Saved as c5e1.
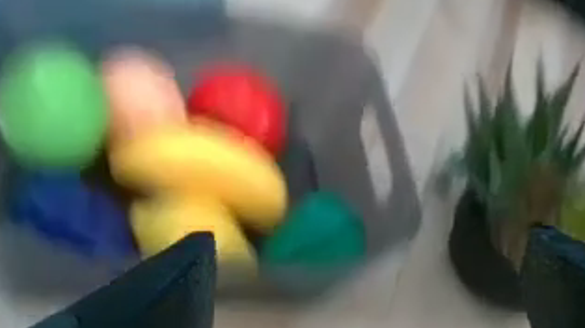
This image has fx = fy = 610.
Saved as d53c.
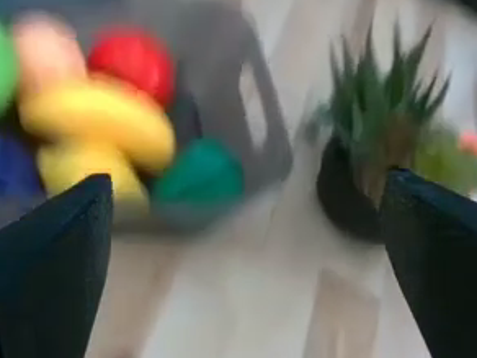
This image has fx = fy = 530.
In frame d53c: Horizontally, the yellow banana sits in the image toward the left.
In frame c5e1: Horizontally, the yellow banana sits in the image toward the left.
